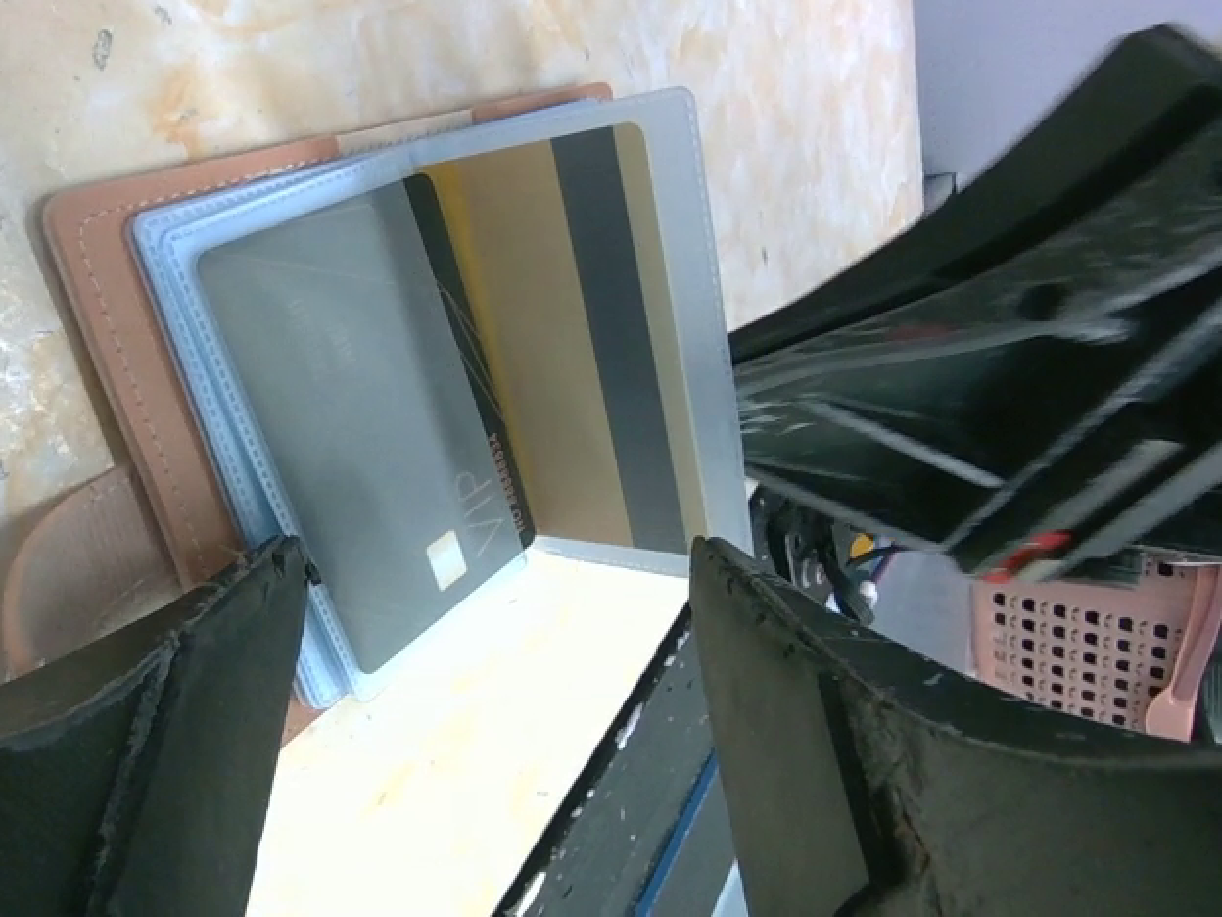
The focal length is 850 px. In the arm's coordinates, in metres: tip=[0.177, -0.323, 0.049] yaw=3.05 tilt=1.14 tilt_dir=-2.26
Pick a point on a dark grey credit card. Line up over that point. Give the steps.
Dark grey credit card: pixel (347, 418)
Spot straight below the gripper: (387, 543)
Offset right in the picture ~ -0.011 m
Offset up in the picture ~ 0.024 m
Picture right, in the arm's axes = (cos(yaw), sin(yaw)) = (cos(3.05), sin(3.05)) = (-0.996, 0.091)
Picture up, in the arm's axes = (-sin(yaw), cos(yaw)) = (-0.091, -0.996)
Move = offset right * picture right + offset up * picture up = -0.011 * (-0.996, 0.091) + 0.024 * (-0.091, -0.996) = (0.009, -0.025) m
New position = tip + move = (0.177, -0.323) + (0.009, -0.025) = (0.186, -0.348) m
Length of the move = sqrt(0.009**2 + (-0.025)**2) = 0.027 m
Lined up already (within 0.02 m)? 0.027 >= 0.02, so no
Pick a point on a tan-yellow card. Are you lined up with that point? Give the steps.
Tan-yellow card: pixel (516, 310)
Spot straight below the gripper: (387, 543)
Offset right in the picture ~ 0.021 m
Offset up in the picture ~ 0.047 m
Picture right, in the arm's axes = (cos(yaw), sin(yaw)) = (cos(3.05), sin(3.05)) = (-0.996, 0.091)
Picture up, in the arm's axes = (-sin(yaw), cos(yaw)) = (-0.091, -0.996)
Move = offset right * picture right + offset up * picture up = 0.021 * (-0.996, 0.091) + 0.047 * (-0.091, -0.996) = (-0.025, -0.045) m
New position = tip + move = (0.177, -0.323) + (-0.025, -0.045) = (0.152, -0.368) m
Length of the move = sqrt((-0.025)**2 + (-0.045)**2) = 0.051 m
Lined up (within 0.02 m)? 0.051 >= 0.02, so no
